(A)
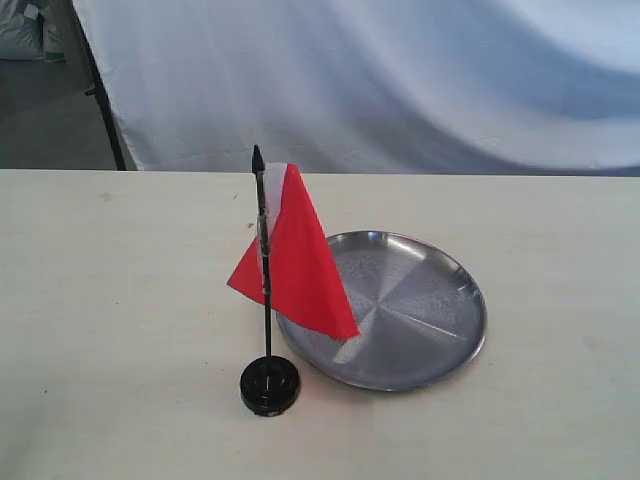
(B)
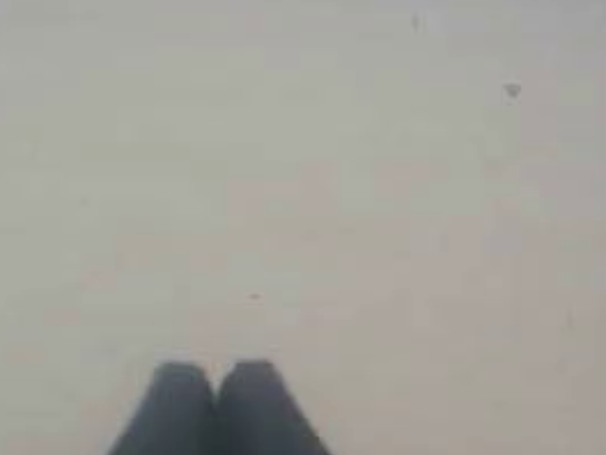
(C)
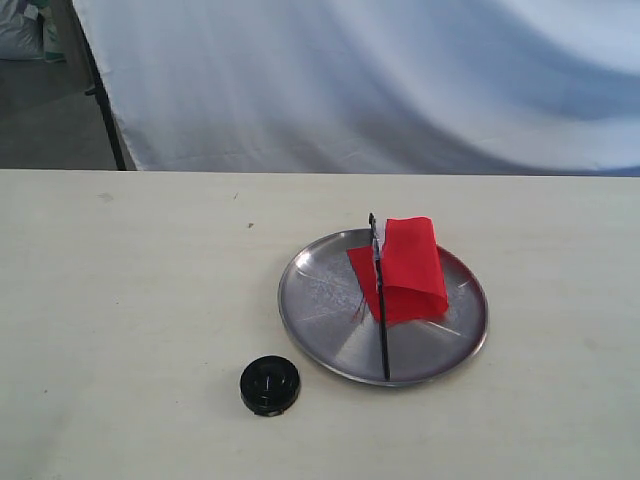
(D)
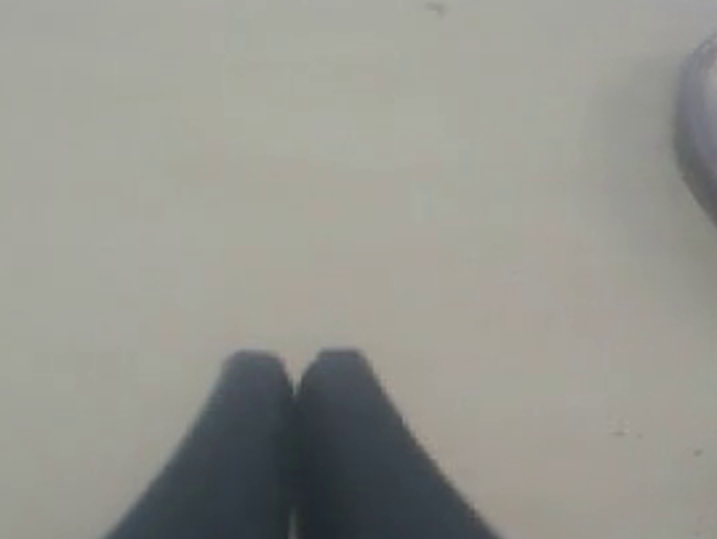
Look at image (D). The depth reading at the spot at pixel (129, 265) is 422 millimeters.
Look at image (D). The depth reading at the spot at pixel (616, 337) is 431 millimeters.
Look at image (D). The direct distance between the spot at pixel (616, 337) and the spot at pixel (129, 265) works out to 158 millimeters.
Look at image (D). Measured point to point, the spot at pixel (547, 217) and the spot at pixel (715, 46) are 146 millimeters apart.
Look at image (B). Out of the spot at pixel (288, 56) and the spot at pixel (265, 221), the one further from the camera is the spot at pixel (288, 56).
